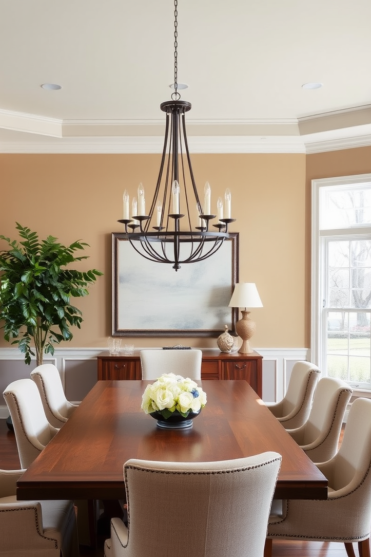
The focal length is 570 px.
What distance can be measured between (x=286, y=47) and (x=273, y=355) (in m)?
3.15

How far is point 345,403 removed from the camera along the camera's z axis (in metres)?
3.00

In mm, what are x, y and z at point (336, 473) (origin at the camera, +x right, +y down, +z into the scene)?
(736, 947, 2731)

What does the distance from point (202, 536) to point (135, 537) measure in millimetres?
224

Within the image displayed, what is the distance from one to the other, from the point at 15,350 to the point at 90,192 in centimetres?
188

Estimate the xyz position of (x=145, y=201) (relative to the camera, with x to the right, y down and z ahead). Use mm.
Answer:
(-420, -811, 6039)

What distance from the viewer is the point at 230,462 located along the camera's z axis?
168 centimetres

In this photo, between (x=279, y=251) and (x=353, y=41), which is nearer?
(x=353, y=41)

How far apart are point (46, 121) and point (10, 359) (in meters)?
2.52

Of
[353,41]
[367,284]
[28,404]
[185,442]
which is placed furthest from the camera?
[367,284]

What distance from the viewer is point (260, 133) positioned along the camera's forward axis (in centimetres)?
602

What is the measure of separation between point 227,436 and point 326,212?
4.15 meters

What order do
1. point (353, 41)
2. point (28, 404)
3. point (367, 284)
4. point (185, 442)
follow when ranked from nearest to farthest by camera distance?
point (185, 442)
point (28, 404)
point (353, 41)
point (367, 284)

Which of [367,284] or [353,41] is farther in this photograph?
[367,284]

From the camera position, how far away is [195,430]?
272cm

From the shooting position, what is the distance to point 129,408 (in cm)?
321

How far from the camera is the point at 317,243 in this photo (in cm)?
615

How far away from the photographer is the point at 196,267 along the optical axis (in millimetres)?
6086

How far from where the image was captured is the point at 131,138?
19.8ft

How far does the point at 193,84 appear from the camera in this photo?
16.1 feet

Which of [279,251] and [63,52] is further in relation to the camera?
[279,251]

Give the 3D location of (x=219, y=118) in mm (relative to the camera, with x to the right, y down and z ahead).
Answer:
(344, -1607, 5878)

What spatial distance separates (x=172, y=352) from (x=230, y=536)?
9.74 feet
